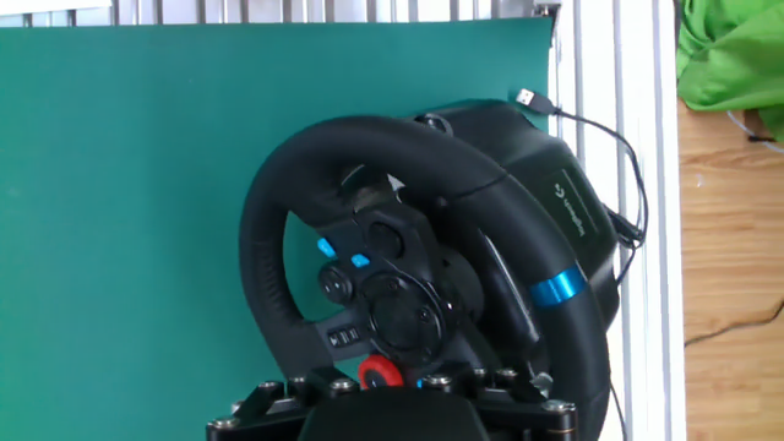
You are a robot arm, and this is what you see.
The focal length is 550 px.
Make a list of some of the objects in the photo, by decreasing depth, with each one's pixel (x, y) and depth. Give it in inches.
1. green fabric: [730, 54]; 52.1 in
2. black USB cable: [632, 237]; 20.8 in
3. green fabric: [130, 157]; 20.4 in
4. black racing steering wheel: [395, 287]; 14.1 in

